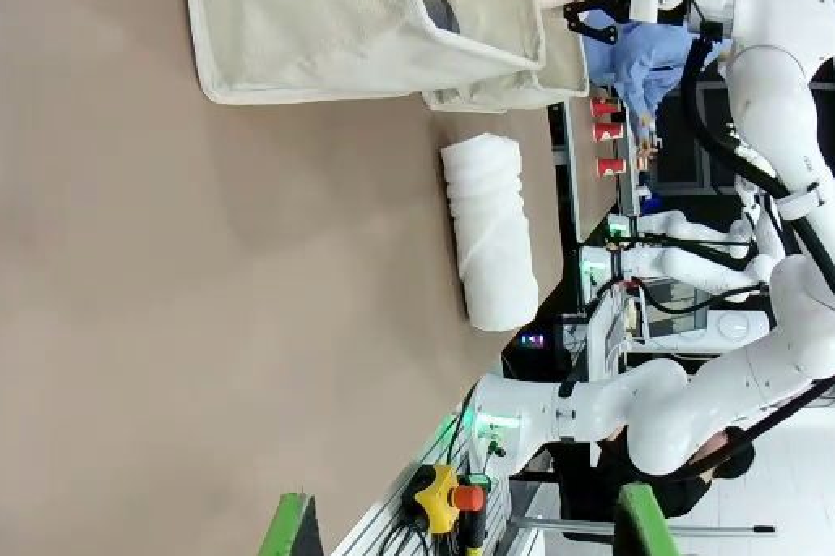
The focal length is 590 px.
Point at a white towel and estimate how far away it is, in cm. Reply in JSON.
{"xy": [488, 237], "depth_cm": 59.6}
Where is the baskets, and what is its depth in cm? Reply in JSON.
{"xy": [347, 38], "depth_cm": 25.9}
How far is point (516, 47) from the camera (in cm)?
47.5
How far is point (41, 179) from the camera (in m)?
0.20
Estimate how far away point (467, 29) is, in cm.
48.4
